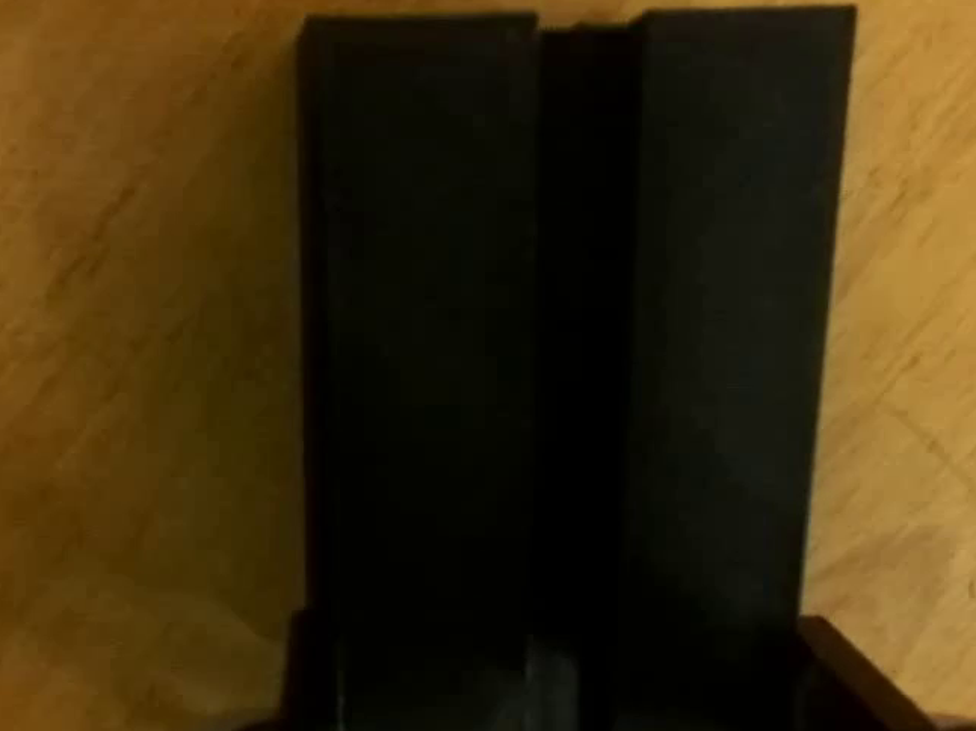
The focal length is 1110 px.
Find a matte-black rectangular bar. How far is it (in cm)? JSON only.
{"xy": [745, 70], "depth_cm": 13.2}
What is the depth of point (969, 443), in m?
0.20
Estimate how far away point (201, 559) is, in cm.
18.4
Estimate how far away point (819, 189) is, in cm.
13.7
